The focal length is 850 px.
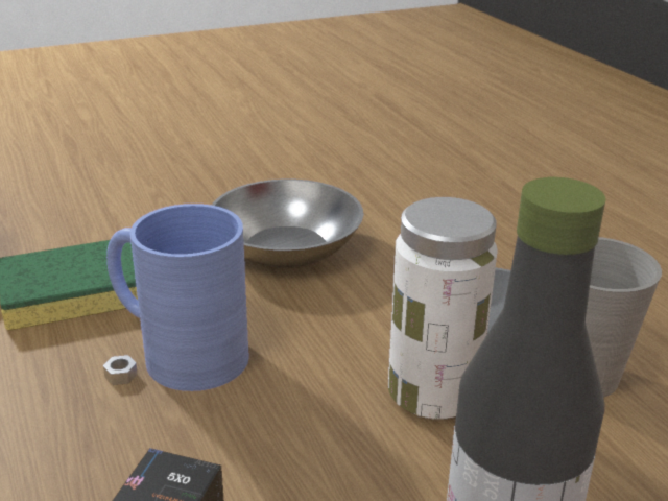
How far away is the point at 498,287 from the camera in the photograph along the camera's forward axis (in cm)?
66.9

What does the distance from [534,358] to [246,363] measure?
1.003 ft

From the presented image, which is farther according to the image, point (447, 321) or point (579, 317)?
point (447, 321)

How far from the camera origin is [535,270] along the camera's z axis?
1.034 ft

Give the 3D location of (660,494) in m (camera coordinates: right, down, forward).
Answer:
(0.190, 0.142, 0.496)

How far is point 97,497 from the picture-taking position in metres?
0.49

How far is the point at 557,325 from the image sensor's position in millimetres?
322

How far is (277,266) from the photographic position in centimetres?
69.7

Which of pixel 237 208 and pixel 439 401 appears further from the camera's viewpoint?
pixel 237 208

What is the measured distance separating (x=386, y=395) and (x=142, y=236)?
195 mm

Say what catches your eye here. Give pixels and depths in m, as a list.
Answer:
- mug (187, 293): 0.533 m
- nut (120, 370): 0.574 m
- bottle (535, 362): 0.328 m
- jar (439, 302): 0.499 m

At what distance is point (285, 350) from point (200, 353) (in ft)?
0.25

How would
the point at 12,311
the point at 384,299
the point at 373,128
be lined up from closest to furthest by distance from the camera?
the point at 12,311 → the point at 384,299 → the point at 373,128

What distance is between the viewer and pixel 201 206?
1.903ft

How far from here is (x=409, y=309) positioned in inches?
20.18

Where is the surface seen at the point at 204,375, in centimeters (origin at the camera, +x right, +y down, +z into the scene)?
(-8.7, 8.4, 56.7)

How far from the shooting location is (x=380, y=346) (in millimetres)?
620

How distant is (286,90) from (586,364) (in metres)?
0.83
